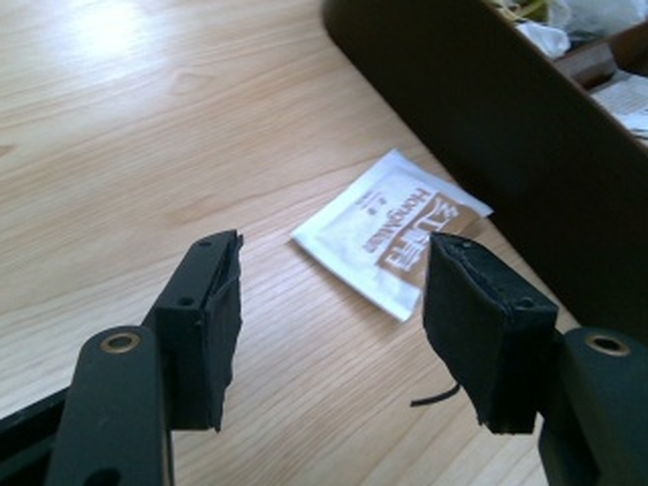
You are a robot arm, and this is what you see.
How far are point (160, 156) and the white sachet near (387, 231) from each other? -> 9.1 cm
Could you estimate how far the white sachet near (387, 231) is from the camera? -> 16.6 cm
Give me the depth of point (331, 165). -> 18.3 cm
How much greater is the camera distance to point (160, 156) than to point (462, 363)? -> 8.0 cm
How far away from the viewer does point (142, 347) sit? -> 6.6 cm
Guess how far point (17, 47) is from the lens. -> 17.2 cm
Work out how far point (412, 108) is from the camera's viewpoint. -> 19.7 cm
